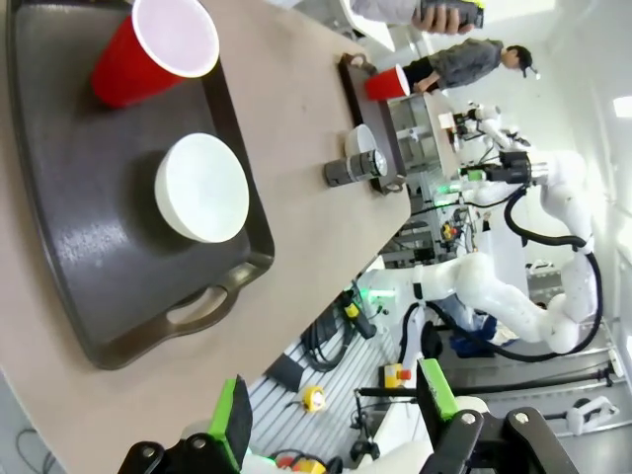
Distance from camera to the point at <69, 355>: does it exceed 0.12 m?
Yes
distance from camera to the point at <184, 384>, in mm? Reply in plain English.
Looking through the camera, the point at <184, 384> is about 342 mm away.
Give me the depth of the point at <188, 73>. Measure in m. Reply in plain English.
From where the picture was taken, the point at <188, 73> is about 0.262 m away.
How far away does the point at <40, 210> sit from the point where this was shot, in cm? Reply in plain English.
The camera sees the point at <40, 210> at a depth of 23.5 cm.
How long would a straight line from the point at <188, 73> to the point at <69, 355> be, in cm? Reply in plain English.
Between the point at <188, 73> and the point at <69, 355>, the distance is 25.7 cm.
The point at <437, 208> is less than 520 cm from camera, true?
Yes
